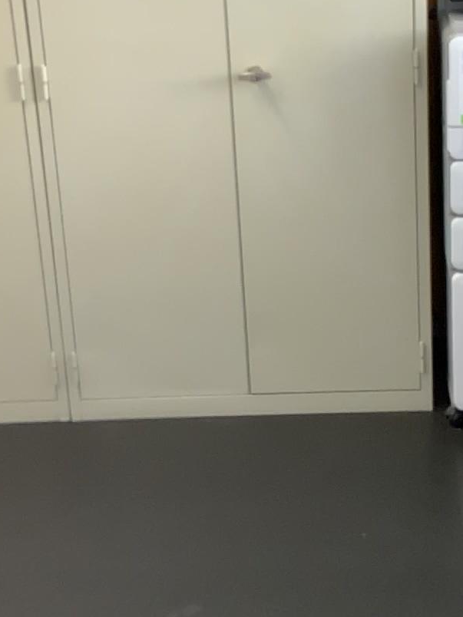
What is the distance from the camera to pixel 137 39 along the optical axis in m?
3.06

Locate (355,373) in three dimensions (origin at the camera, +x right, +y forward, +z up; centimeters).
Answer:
(34, 338, -17)

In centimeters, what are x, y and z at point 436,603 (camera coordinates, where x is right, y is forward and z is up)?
(42, 259, -60)

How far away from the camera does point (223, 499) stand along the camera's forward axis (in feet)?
9.95

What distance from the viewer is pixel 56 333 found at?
3.39 meters

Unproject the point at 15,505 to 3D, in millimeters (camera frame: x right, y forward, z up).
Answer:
(-514, 3067, -468)

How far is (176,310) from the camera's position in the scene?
3.34 m

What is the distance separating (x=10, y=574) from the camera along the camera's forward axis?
280 cm

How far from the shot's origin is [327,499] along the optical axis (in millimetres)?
3001

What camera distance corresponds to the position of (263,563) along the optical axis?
2770mm

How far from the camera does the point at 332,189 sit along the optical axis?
3.17 meters

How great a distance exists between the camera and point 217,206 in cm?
322
